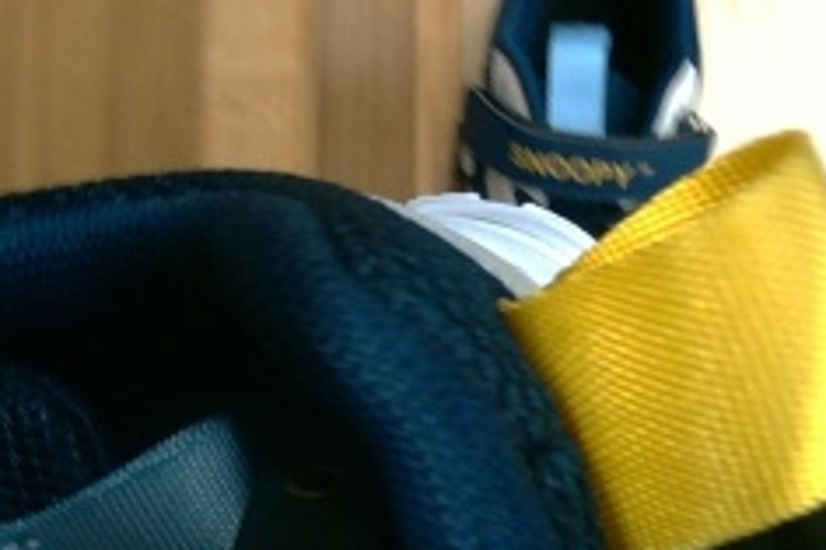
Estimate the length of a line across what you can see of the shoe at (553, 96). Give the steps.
Real size ≈ 9.2 cm
Edge pixels: (470, 96), (698, 96)
Apparent size = 698 - 470 = 228 px
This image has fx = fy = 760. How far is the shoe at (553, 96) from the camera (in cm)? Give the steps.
Distance = focal length * real size / apparent size = 760 * 9.2 / 228 = 30.7 cm
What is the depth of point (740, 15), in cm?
33.4
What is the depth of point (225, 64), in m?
0.353
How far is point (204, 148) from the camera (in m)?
0.351
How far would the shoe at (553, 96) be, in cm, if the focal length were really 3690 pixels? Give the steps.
Distance = focal length * real size / apparent size = 3690 * 9.2 / 228 = 148.9 cm
